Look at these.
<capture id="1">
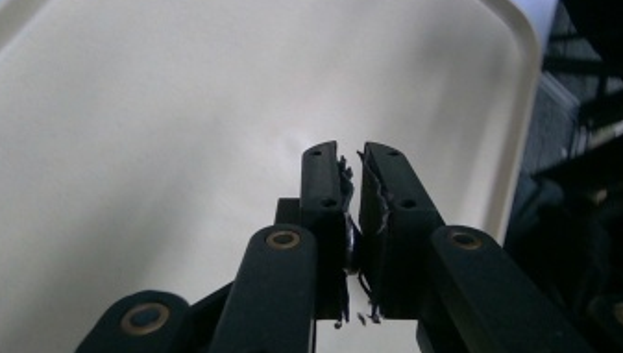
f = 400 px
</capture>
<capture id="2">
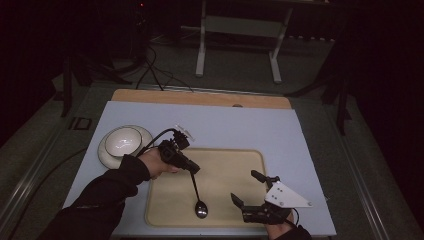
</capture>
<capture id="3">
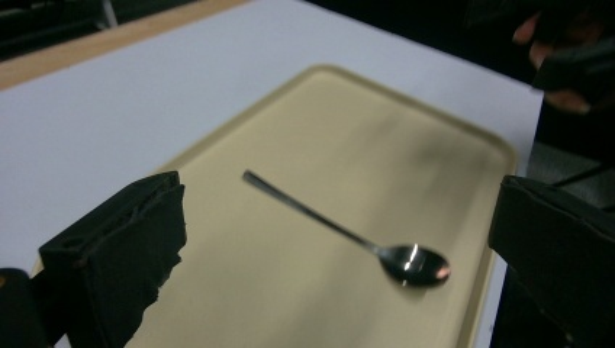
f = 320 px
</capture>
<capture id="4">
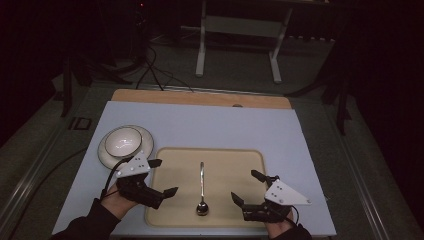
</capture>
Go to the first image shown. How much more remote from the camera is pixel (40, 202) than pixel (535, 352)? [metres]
0.107 metres
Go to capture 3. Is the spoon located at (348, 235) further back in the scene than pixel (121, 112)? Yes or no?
no
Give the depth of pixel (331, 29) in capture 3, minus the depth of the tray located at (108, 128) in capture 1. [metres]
0.359 metres
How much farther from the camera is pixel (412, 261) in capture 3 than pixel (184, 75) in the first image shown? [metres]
0.047 metres
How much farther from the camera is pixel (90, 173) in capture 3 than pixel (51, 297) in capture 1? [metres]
0.120 metres
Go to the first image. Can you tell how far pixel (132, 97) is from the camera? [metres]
0.177 metres
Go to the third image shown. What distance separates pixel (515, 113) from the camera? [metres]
0.416 metres
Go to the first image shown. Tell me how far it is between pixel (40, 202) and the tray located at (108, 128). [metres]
0.039 metres
